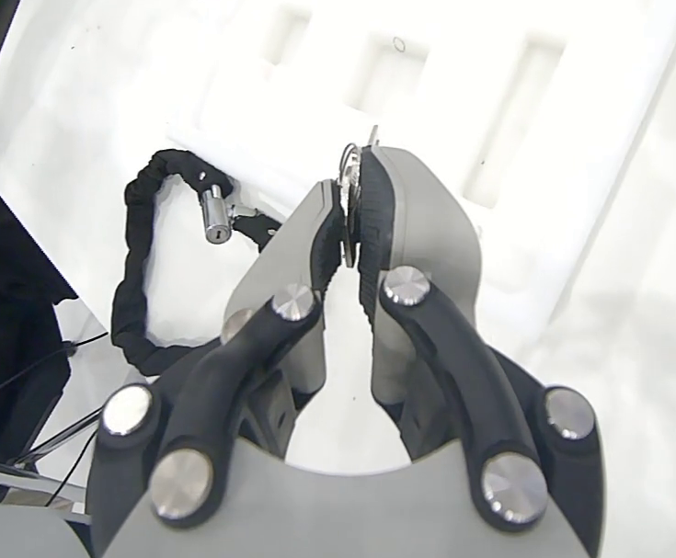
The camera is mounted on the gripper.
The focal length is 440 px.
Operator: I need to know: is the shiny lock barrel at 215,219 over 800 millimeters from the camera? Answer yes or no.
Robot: No
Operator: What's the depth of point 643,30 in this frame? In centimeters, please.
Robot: ~18.1 centimeters
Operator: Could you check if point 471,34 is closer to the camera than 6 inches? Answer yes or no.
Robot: No
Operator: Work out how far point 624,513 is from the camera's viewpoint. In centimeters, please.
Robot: ~23.7 centimeters
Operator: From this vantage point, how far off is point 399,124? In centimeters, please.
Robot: ~25.5 centimeters
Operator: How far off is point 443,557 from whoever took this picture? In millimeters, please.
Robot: ~61 millimeters
